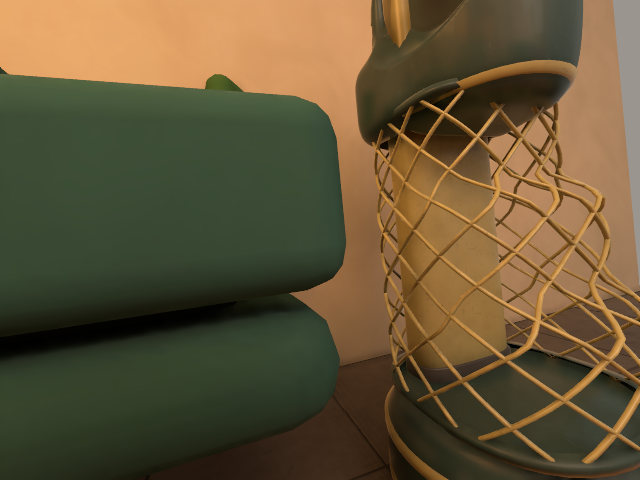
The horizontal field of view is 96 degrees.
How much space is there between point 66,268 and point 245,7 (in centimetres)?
141.3

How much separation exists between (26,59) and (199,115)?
3.882 feet

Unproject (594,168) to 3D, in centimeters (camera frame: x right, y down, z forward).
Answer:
(191.9, -50.0, 200.8)

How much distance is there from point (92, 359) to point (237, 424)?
21.2cm

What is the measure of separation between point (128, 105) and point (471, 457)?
753 millimetres

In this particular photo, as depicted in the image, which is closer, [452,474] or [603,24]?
[452,474]

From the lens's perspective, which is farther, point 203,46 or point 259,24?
point 259,24

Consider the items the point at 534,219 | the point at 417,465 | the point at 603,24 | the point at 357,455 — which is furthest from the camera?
the point at 603,24

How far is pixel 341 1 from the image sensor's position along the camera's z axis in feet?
4.63

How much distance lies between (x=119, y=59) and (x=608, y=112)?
3028mm

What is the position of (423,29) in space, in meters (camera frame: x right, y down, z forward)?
(0.236, -0.480, 0.655)

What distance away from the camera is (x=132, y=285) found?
34.4 cm

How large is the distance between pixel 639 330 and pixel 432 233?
5.149 ft

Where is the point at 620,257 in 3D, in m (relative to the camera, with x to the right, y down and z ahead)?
(2.170, 0.126, 2.073)

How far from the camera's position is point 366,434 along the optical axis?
873 mm

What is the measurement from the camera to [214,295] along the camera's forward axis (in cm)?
39.2

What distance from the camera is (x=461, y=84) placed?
1.807 ft

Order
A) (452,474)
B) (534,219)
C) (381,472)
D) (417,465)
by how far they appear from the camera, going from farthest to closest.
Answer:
(534,219)
(381,472)
(417,465)
(452,474)

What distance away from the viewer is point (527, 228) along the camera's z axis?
1779 mm

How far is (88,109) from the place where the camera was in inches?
13.09

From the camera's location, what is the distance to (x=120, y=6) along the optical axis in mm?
1107

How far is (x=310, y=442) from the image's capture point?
0.86m
